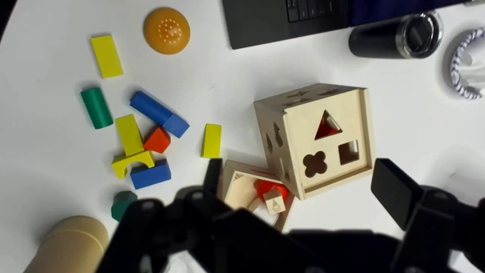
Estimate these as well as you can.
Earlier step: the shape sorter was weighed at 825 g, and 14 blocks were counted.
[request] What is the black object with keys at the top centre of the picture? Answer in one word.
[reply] Laptop
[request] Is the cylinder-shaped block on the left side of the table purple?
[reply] No, the cylinder-shaped block on the left is green.
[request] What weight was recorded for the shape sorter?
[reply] The shape sorter's recorded weight was 825 g.
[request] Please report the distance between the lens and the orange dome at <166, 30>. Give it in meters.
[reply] 0.422
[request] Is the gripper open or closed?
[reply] The gripper is open.
